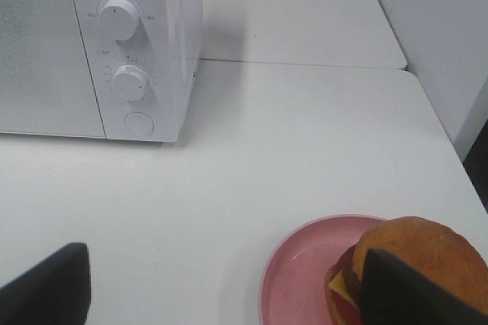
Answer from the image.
Question: Side of the burger at column 417, row 251 with respect to the end effector: left or right?
Answer: right

Question: What's the approach-axis offset to the burger at column 417, row 251 from the fingertips, in centimeters?
Answer: 16

